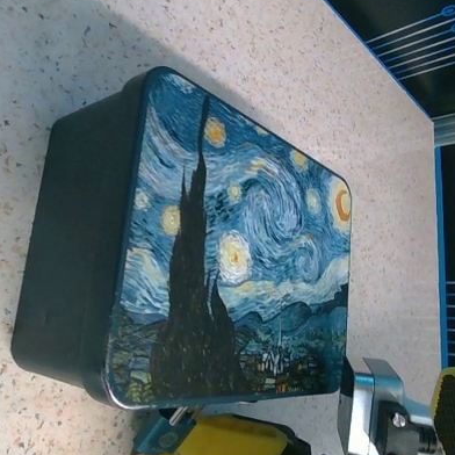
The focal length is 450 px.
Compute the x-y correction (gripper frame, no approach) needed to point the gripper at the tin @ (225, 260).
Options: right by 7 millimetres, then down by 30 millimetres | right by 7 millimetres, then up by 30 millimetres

right by 7 millimetres, then down by 30 millimetres

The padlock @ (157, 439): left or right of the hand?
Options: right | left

left

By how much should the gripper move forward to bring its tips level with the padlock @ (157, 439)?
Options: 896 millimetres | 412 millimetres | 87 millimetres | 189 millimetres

87 millimetres

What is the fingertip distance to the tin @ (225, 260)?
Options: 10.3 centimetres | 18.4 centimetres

10.3 centimetres

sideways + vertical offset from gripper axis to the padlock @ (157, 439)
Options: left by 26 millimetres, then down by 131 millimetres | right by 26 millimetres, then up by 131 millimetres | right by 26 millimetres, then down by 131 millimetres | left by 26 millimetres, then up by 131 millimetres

left by 26 millimetres, then down by 131 millimetres

